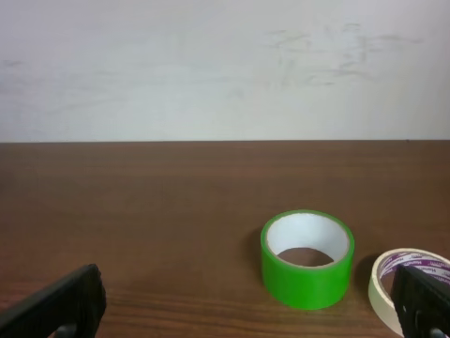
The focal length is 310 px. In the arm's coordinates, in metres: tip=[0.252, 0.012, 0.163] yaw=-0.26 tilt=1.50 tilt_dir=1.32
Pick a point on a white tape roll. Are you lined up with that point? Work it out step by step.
White tape roll: pixel (427, 261)
Going straight down, the gripper lands: below the picture
Offset right in the picture ≈ 0.168 m
Offset up in the picture ≈ 0.157 m
Picture right, in the arm's axes = (cos(yaw), sin(yaw)) = (cos(-0.26), sin(-0.26)) = (0.966, -0.257)
Picture up, in the arm's axes = (-sin(yaw), cos(yaw)) = (0.257, 0.966)
Move = offset right × picture right + offset up × picture up = 0.168 × (0.966, -0.257) + 0.157 × (0.257, 0.966) = (0.203, 0.108) m
Target = tip + move = (0.252, 0.012) + (0.203, 0.108) = (0.455, 0.120) m
Length of the move = √(0.203² + 0.108²) = 0.230 m
Lined up (within 0.02 m)? 0.230 ≥ 0.02, so no
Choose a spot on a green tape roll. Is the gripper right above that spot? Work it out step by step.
Green tape roll: pixel (307, 287)
Going straight down, the gripper lands: below the picture
Offset right in the picture ≈ 0.044 m
Offset up in the picture ≈ 0.120 m
Picture right, in the arm's axes = (cos(yaw), sin(yaw)) = (cos(-0.26), sin(-0.26)) = (0.966, -0.257)
Picture up, in the arm's axes = (-sin(yaw), cos(yaw)) = (0.257, 0.966)
Move = offset right × picture right + offset up × picture up = 0.044 × (0.966, -0.257) + 0.120 × (0.257, 0.966) = (0.073, 0.105) m
Target = tip + move = (0.252, 0.012) + (0.073, 0.105) = (0.325, 0.117) m
Length of the move = √(0.073² + 0.105²) = 0.128 m
Lined up (within 0.02 m)? 0.128 ≥ 0.02, so no
